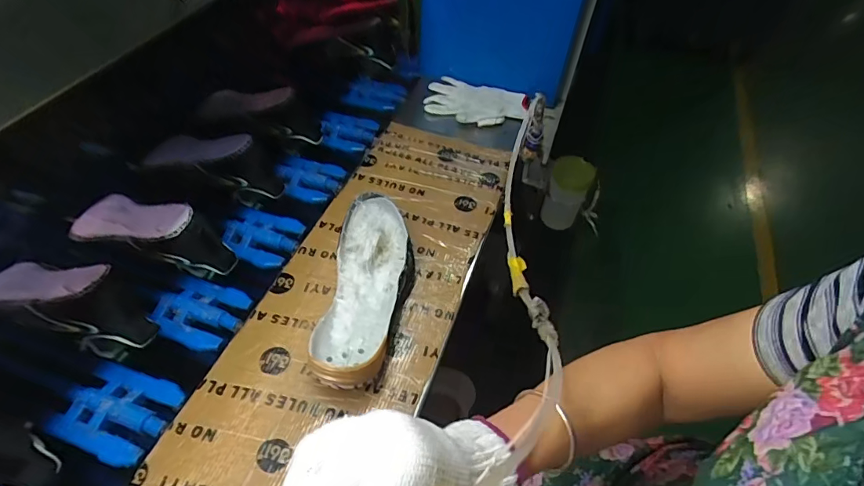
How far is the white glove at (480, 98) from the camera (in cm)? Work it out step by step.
Edges: (428, 89), (526, 111)
Physical size ≈ 19.1 cm
Apparent size = √((526 − 428)² + (111 − 89)²) = 100 px
Focal length ≈ 460 px
Distance from the camera = focal length × physical size ÷ apparent size = 460 × 19.1 ÷ 100 = 87.9 cm
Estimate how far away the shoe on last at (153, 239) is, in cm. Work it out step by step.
Edges: (77, 217), (238, 262)
Physical size ≈ 21.9 cm
Apparent size = √((238 − 77)² + (262 − 217)²) = 167 px
Distance from the camera = focal length × physical size ÷ apparent size = 460 × 21.9 ÷ 167 = 60.3 cm
